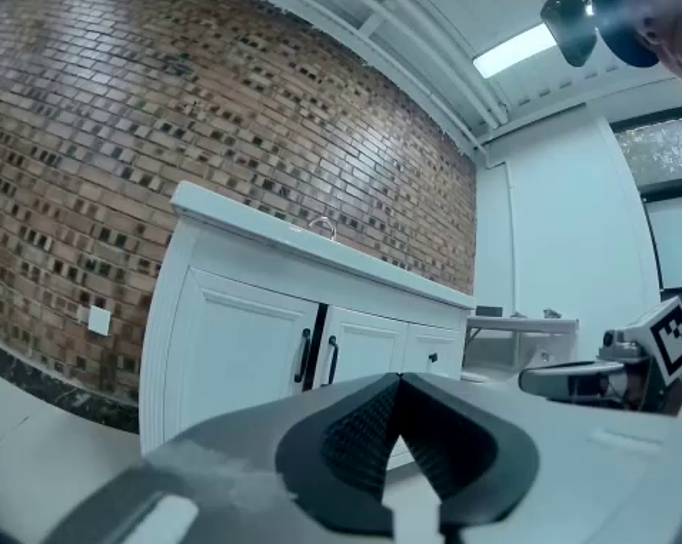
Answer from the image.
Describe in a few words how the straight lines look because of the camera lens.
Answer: Curved by wide-angle distortion
How far do you reckon the spot at pixel (534, 199) is from the cabinet doors at (296, 349) (centimetres)?
Answer: about 199.4cm
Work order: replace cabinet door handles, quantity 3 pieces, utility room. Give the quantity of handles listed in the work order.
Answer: 3 pieces
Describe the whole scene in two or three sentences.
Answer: A white cabinet with a pale countertop and dark handles stands against a brown brick wall in an indoor room. A black-tipped gripper is in the foreground, and a bright ceiling light and part of a window are visible towards the upper right. Another device with a black-and-white marker sits at the right edge.
The cabinet doors at (296, 349) — depth (centimetres)?
Answer: about 50.2cm
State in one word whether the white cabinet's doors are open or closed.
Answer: Closed
